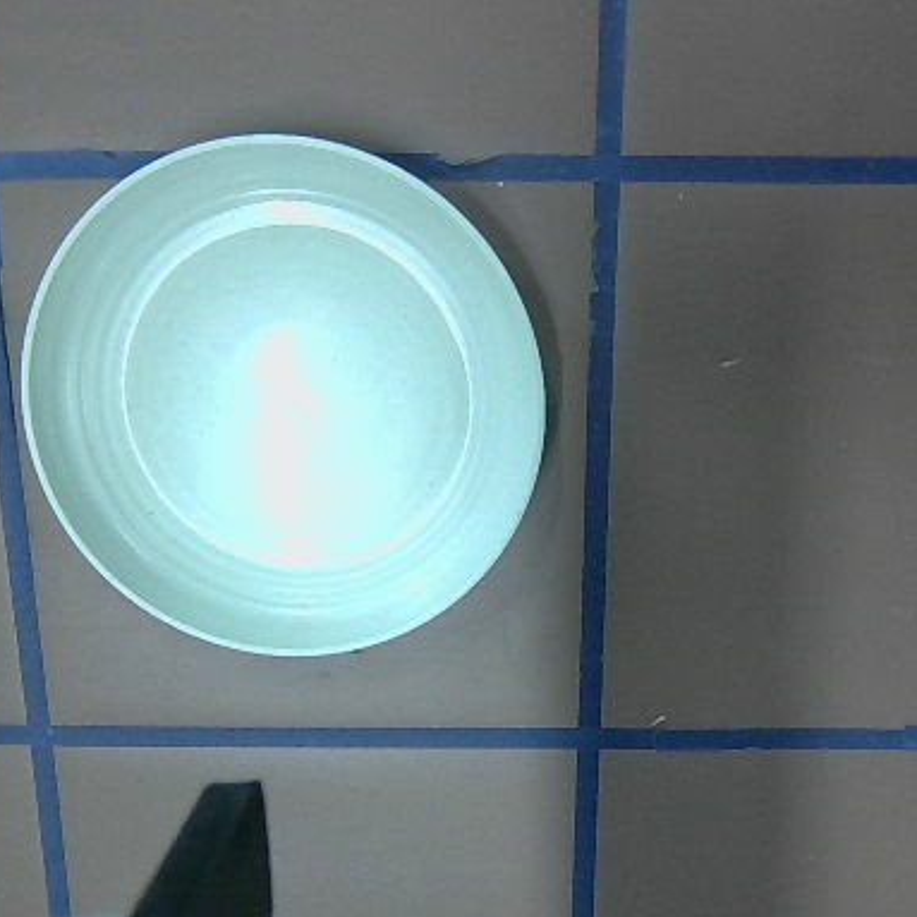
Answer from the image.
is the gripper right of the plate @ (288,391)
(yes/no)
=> Yes.
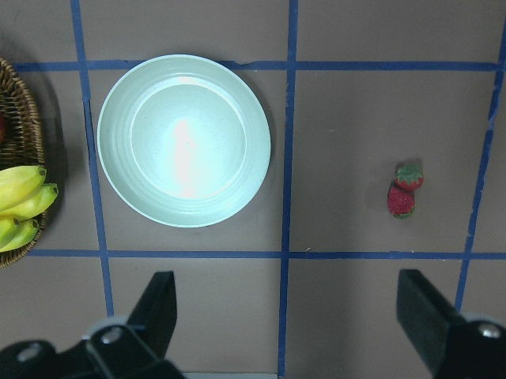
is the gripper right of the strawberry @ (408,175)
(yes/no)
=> No.
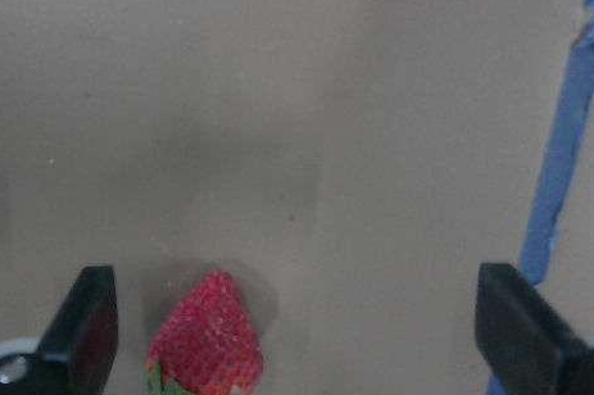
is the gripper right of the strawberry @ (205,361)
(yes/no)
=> Yes.
